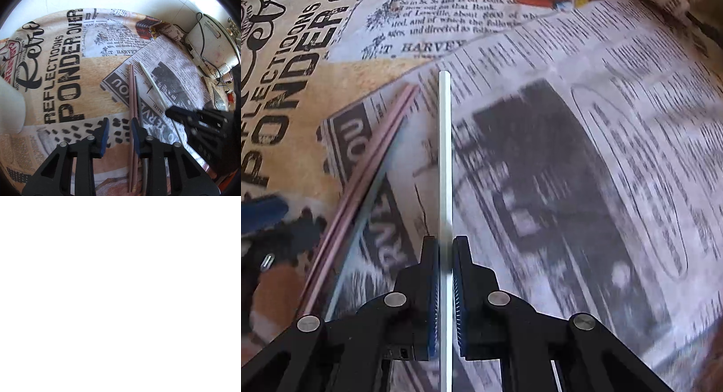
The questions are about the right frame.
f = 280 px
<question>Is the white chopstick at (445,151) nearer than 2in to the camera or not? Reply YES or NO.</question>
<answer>NO</answer>
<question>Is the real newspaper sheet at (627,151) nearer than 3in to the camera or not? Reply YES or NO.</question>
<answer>NO</answer>
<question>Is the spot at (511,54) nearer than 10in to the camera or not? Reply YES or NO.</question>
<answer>YES</answer>
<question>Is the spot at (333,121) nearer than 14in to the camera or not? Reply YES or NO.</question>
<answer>YES</answer>
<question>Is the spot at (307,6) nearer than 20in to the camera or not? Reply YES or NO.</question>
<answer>YES</answer>
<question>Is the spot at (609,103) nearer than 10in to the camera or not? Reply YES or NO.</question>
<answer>YES</answer>
